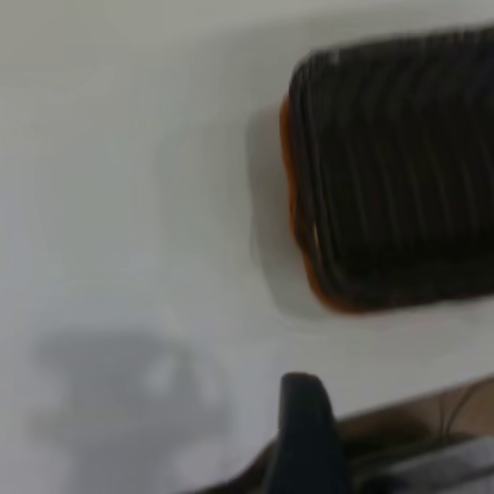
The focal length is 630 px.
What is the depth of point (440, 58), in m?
0.523
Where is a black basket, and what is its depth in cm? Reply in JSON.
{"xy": [406, 128], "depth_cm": 54.9}
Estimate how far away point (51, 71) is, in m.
0.583
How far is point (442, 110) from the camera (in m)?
0.553
